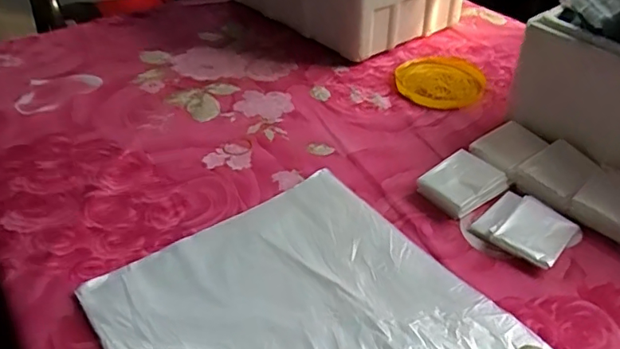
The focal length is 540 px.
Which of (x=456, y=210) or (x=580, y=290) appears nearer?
(x=580, y=290)

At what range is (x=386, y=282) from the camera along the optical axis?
1.747 ft

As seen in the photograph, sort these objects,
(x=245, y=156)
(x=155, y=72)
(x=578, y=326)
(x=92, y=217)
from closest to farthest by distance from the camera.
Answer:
(x=578, y=326)
(x=92, y=217)
(x=245, y=156)
(x=155, y=72)

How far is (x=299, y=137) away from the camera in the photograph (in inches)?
28.75

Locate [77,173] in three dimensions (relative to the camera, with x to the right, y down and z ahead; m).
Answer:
(-0.291, -0.001, 0.673)

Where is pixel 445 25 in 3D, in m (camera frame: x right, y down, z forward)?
(0.244, -0.270, 0.967)

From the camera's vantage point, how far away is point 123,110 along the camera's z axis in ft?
2.45

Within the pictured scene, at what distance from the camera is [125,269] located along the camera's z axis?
542 mm

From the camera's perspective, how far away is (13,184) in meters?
0.65

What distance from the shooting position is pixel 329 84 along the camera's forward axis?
839 millimetres

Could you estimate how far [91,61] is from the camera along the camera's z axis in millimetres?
907

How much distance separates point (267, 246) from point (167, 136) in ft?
0.85

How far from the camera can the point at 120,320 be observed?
498 mm

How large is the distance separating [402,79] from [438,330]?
0.44 m

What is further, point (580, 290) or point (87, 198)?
point (87, 198)

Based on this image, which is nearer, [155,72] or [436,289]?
[436,289]

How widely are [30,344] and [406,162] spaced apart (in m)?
0.46

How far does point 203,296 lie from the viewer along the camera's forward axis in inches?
20.87

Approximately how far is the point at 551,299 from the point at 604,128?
0.27 meters

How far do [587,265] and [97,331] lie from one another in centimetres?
47.9

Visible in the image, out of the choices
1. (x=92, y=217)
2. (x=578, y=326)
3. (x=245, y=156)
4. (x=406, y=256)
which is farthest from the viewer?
(x=245, y=156)

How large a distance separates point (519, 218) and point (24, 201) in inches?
22.26

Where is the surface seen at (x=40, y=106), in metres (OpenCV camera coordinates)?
(-0.384, -0.097, 0.764)
